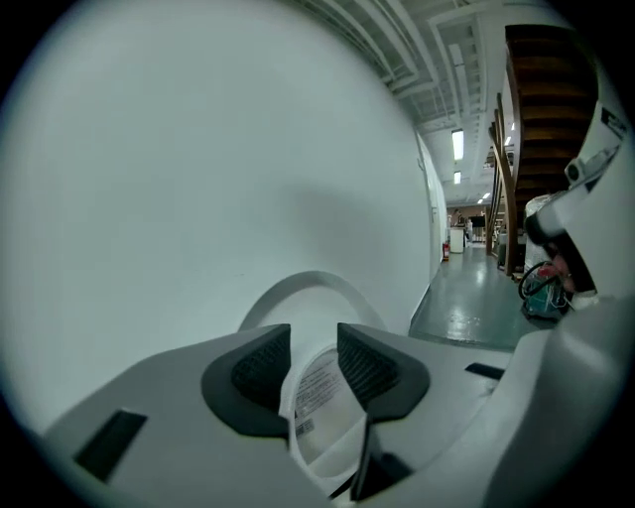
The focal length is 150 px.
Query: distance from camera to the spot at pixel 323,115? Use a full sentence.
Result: The depth of the spot at pixel 323,115 is 36.3 cm.
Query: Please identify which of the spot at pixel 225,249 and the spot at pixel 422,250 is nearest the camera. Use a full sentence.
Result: In this photo, of the spot at pixel 225,249 and the spot at pixel 422,250, the one closer to the camera is the spot at pixel 225,249.
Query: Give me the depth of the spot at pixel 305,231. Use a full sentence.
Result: The image puts the spot at pixel 305,231 at a depth of 30.9 cm.
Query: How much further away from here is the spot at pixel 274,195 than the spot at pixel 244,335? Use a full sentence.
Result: The spot at pixel 274,195 is more remote from the camera than the spot at pixel 244,335 by 17.6 cm.
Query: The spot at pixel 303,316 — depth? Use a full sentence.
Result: The range from the camera to the spot at pixel 303,316 is 25.2 cm.
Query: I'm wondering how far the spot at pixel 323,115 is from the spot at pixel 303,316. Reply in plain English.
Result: Straight-line distance, the spot at pixel 303,316 to the spot at pixel 323,115: 53.9 cm.
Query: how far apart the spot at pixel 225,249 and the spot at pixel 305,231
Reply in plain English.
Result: Straight-line distance, the spot at pixel 225,249 to the spot at pixel 305,231: 15.7 cm.
